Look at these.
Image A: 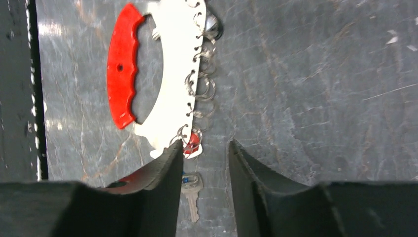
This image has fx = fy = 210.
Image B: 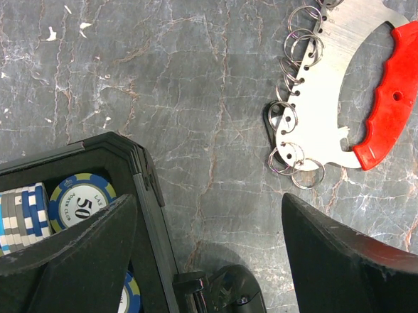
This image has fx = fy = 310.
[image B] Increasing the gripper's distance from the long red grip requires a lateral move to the left.
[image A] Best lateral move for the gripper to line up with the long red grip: left.
